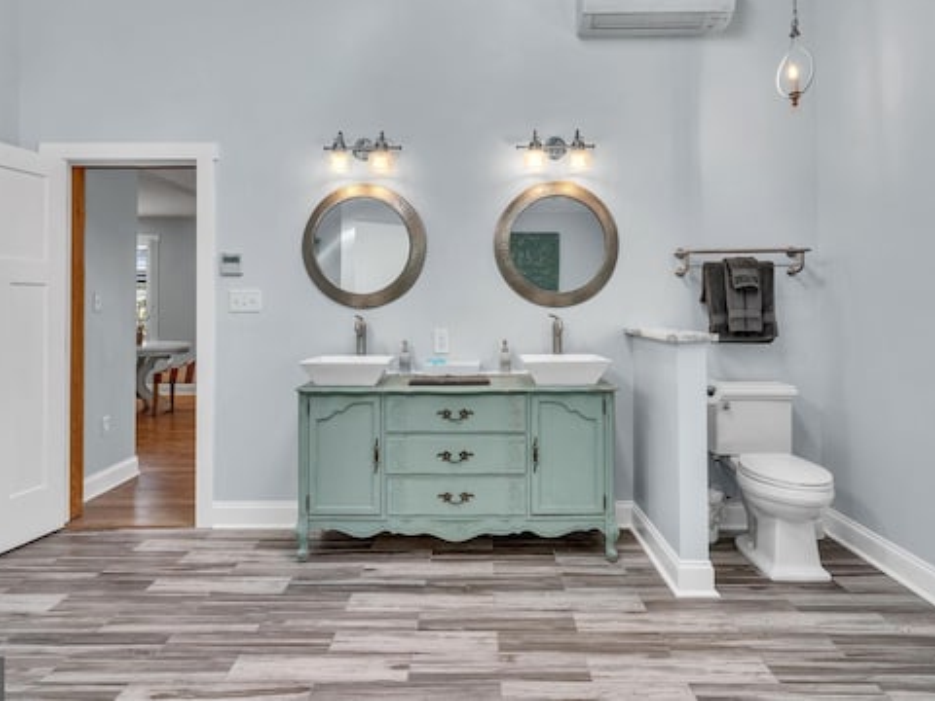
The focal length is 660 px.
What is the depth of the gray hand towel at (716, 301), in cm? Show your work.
Edges: (715, 261), (720, 341)
Actual size ~ 41.2 cm
Apparent size = sqrt((720 - 715)**2 + (341 - 261)**2) = 80 px
Distance = focal length * actual size / apparent size = 660 * 41.2 / 80 = 339.9 cm
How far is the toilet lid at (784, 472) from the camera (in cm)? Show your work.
Edges: (736, 465), (831, 473)
Actual size ~ 40.3 cm
Apparent size = sqrt((831 - 736)**2 + (473 - 465)**2) = 95 px
Distance = focal length * actual size / apparent size = 660 * 40.3 / 95 = 280.0 cm
